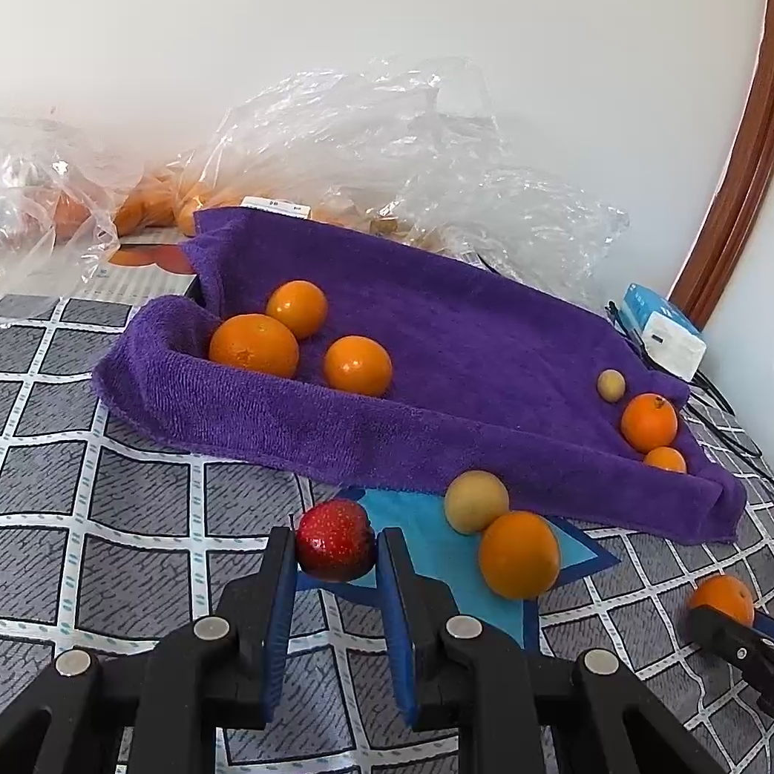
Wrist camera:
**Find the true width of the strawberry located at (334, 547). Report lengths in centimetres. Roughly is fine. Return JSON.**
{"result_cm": 2}

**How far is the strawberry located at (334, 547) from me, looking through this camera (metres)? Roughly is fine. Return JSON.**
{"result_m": 0.11}

